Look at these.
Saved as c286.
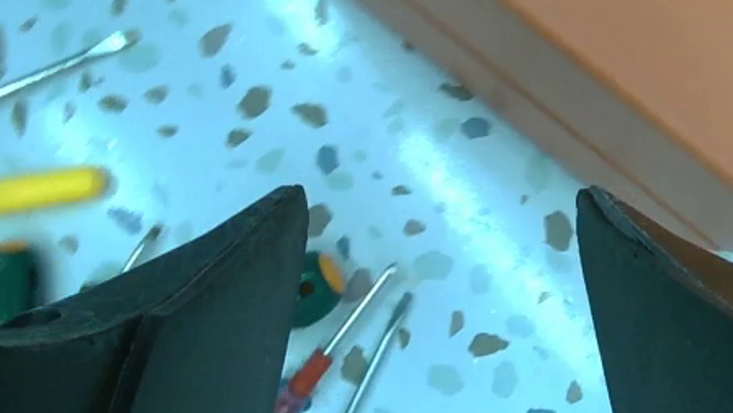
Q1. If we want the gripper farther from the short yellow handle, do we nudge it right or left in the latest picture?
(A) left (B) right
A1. B

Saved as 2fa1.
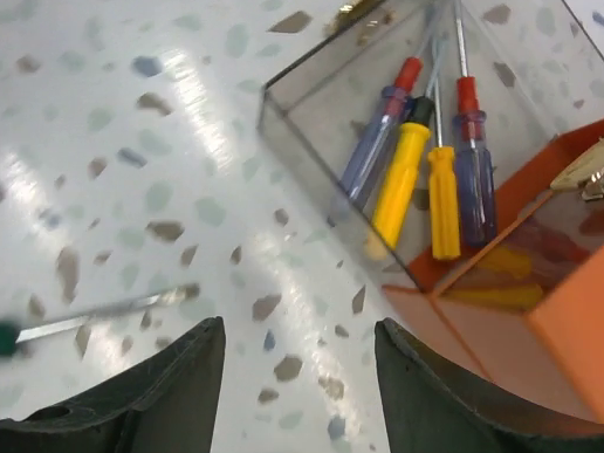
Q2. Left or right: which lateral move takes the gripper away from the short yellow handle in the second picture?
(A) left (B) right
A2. A

